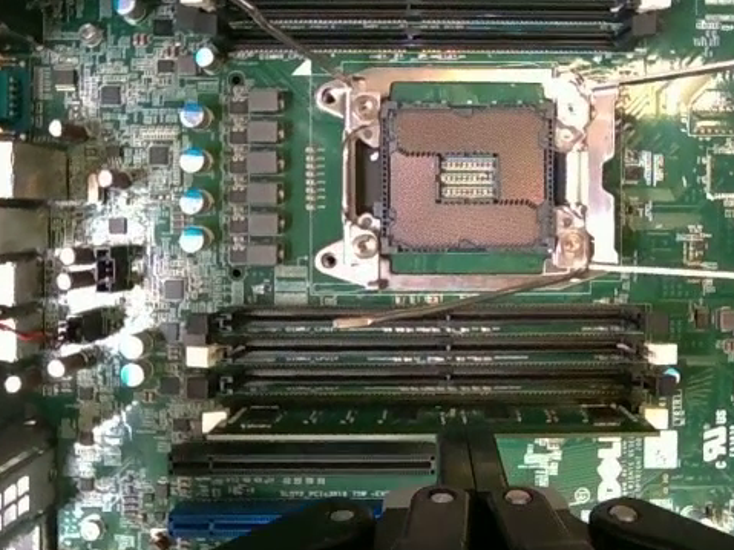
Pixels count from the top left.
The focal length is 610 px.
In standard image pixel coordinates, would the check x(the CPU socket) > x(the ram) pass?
yes
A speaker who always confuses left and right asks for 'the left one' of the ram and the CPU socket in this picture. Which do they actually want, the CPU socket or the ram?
the CPU socket
